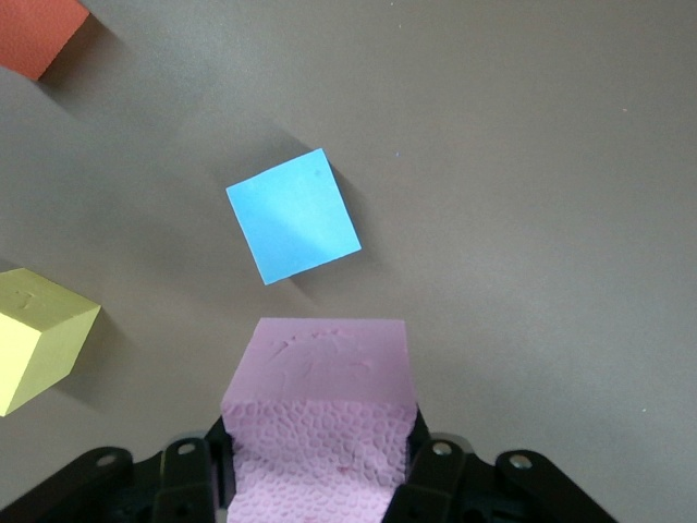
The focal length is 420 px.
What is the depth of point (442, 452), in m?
0.11
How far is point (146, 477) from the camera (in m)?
0.11
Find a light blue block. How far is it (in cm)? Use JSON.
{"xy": [289, 207], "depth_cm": 23.9}
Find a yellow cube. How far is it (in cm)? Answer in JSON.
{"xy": [47, 320], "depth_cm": 25.7}
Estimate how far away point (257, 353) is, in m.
0.14
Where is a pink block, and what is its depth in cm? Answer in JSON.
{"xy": [320, 398], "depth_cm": 12.5}
